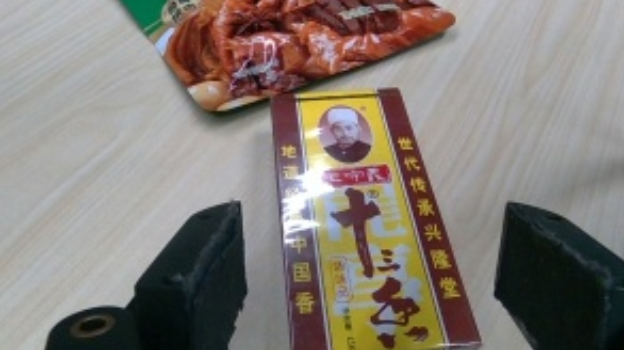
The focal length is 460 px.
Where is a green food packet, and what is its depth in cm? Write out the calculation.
Position in the image: (260, 20)
Edges: (143, 30), (444, 30)
Size in pixels = 444 - 143 = 301 px
Real size ≈ 17.2 cm
Depth = focal length * real size / size in pixels = 460 * 17.2 / 301 = 26.3 cm
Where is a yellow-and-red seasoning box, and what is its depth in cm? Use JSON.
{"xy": [380, 316], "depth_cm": 14.4}
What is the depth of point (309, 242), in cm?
15.9
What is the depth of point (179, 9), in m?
0.26
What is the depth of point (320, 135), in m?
0.19
